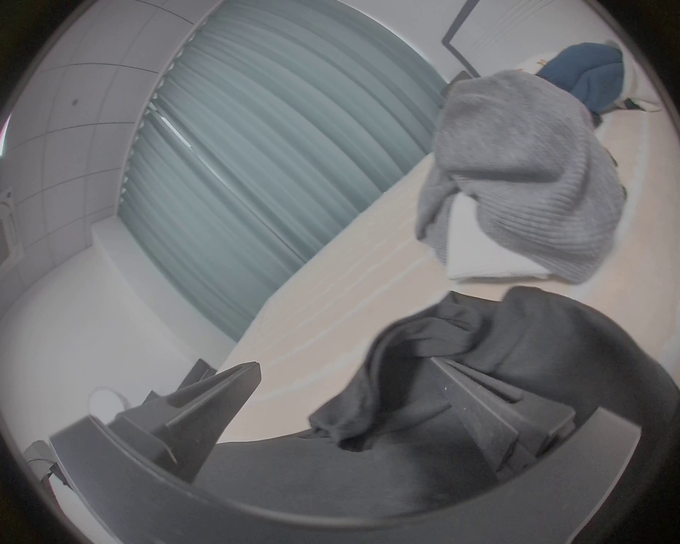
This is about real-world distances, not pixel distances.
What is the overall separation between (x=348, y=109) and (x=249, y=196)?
0.943 meters

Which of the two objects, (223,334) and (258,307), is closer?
(258,307)

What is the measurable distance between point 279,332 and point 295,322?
0.071 meters

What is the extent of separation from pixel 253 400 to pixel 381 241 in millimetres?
382

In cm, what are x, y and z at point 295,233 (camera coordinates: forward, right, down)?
(136.3, -33.2, -29.6)

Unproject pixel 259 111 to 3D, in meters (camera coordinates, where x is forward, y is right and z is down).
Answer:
(0.966, -0.563, -1.140)

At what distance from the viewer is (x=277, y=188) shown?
1.223m

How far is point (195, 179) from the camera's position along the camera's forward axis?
1.229 metres

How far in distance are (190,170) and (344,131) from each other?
136.1cm

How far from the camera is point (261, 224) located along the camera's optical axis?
1360 millimetres

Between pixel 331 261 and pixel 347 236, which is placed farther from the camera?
pixel 347 236

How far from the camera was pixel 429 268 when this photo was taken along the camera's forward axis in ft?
0.609

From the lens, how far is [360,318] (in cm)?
22.1

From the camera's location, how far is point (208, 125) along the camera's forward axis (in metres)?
1.016

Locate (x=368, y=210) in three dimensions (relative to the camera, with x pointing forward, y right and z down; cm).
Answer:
(83.8, 13.8, -29.1)

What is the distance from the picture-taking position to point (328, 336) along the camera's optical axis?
0.242 m

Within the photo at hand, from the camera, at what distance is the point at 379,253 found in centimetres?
33.2

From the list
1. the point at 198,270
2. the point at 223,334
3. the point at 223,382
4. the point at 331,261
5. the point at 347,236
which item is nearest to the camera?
the point at 223,382

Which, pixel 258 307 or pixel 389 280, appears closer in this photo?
pixel 389 280

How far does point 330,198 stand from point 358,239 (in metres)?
0.805

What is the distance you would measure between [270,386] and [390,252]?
29.3cm

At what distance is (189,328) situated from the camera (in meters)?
1.784

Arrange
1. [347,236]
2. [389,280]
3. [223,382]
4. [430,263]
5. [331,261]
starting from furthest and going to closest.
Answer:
[347,236] → [331,261] → [389,280] → [430,263] → [223,382]
